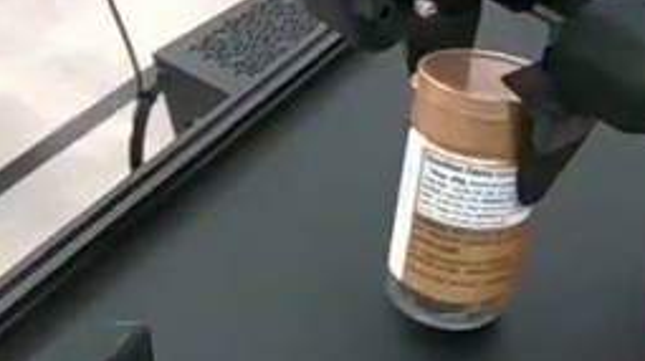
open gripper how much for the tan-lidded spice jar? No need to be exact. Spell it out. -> Forty-nine millimetres.
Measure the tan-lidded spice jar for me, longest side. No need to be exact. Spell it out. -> One hundred twenty-five millimetres.
